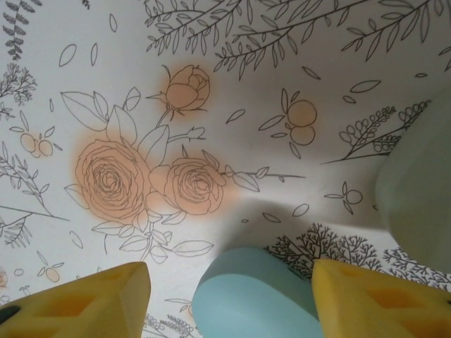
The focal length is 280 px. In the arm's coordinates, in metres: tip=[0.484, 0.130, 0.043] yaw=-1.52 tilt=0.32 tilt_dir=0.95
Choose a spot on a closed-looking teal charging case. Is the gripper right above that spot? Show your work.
Closed-looking teal charging case: pixel (249, 296)
Going straight down, the gripper lands at: (236, 260)
Gap right in the picture ~ 0.007 m
Gap up in the picture ~ -0.007 m
Picture right, in the arm's axes = (cos(yaw), sin(yaw)) = (cos(-1.52), sin(-1.52)) = (0.051, -0.999)
Picture up, in the arm's axes = (-sin(yaw), cos(yaw)) = (0.999, 0.051)
Move = gap right * picture right + gap up * picture up = 0.007 * (0.051, -0.999) + (-0.007) * (0.999, 0.051) = (-0.007, -0.007) m
New position = tip + move = (0.484, 0.130) + (-0.007, -0.007) = (0.477, 0.123) m
Length of the move = sqrt((-0.007)**2 + (-0.007)**2) = 0.010 m
Lined up (within 0.02 m)? 0.010 < 0.02, so yes
